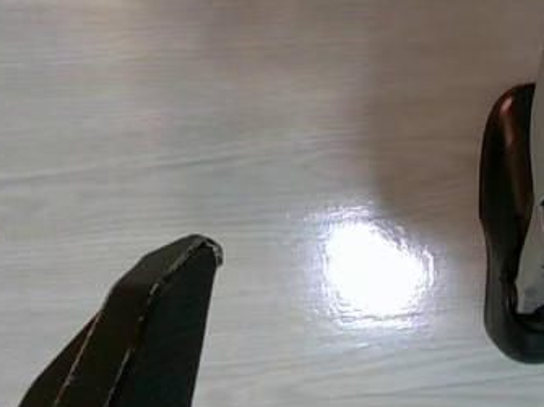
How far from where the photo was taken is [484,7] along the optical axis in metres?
0.438

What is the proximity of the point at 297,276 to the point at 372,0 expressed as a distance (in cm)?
21.4

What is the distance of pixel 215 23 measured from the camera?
463 mm

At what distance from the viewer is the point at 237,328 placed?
528 mm

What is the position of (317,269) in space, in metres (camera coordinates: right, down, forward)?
(0.036, 0.051, 0.513)

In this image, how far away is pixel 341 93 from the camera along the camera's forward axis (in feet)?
1.545

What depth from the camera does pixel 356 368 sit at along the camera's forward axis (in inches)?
20.73

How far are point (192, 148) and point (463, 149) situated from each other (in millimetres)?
199

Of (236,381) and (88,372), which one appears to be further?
(236,381)

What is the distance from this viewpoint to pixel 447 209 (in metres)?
0.489

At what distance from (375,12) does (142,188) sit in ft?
0.697

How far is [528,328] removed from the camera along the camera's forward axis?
1.493 ft

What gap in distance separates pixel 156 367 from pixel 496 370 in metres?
0.481

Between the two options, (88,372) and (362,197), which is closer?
(88,372)

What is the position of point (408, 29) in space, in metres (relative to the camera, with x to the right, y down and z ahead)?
(0.095, -0.122, 0.450)

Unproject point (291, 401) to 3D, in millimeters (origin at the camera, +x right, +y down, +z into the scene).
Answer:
(17, 160, 537)

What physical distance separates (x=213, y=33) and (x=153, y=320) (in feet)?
1.327

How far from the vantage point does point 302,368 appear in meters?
0.531

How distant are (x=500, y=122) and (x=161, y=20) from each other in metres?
0.247

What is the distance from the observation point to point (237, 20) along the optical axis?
46.1 cm

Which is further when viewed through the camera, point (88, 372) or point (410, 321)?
point (410, 321)
